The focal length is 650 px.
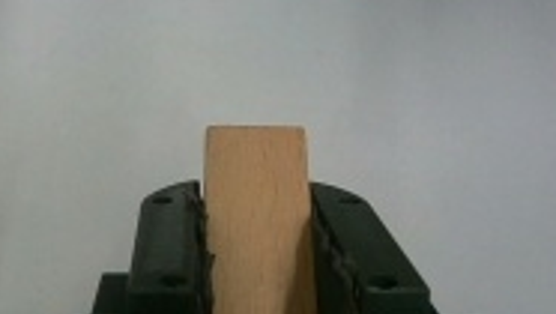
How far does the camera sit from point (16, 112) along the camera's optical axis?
0.588ft

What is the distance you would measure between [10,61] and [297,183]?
12.6cm

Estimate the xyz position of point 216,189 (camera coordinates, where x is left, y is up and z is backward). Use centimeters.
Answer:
(0.9, -0.5, -9.5)

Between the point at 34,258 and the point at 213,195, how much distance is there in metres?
0.09

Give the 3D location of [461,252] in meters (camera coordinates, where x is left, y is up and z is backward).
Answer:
(-0.047, -0.025, -0.175)

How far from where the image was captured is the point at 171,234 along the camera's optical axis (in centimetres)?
8.6

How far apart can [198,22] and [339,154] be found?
2.33 inches

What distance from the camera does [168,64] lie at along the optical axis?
19.2cm

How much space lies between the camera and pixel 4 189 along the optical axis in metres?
0.17

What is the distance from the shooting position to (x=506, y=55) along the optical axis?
0.671 ft

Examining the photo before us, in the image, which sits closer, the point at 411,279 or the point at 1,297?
the point at 411,279

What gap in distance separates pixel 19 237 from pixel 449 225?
11.3cm

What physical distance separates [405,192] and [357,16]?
0.06 m

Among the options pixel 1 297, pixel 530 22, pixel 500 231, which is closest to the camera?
pixel 1 297

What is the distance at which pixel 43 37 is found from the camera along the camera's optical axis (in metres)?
0.19

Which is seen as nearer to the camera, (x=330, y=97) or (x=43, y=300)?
(x=43, y=300)

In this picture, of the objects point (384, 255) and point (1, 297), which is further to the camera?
point (1, 297)

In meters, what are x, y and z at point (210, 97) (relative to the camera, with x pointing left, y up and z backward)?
(0.020, 0.017, -0.188)

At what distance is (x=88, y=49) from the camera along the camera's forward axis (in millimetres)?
191

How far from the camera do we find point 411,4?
8.26 inches

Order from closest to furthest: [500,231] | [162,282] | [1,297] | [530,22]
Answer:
[162,282] < [1,297] < [500,231] < [530,22]

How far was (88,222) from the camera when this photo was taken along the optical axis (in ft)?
0.55
